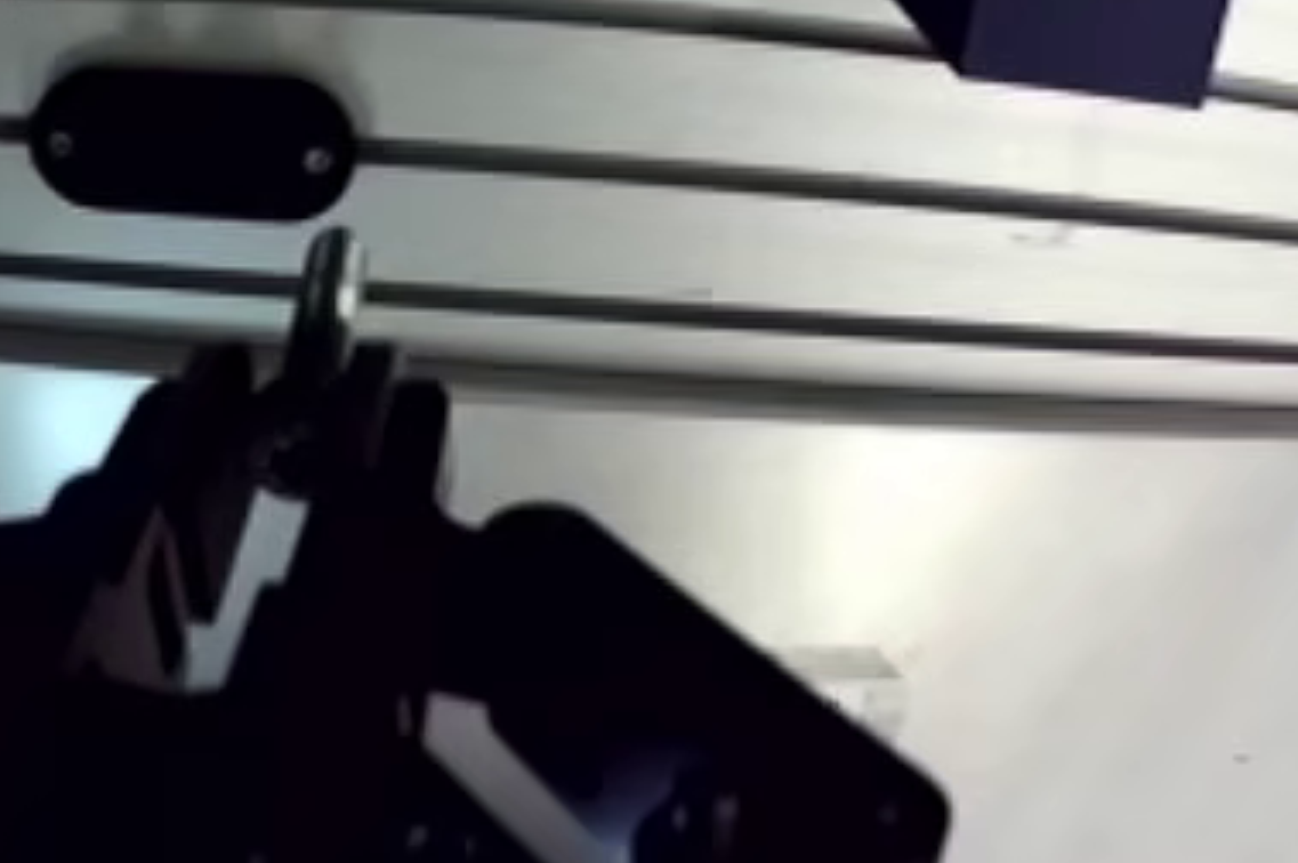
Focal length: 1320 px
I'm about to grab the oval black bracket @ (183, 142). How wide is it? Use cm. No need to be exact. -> 4 centimeters
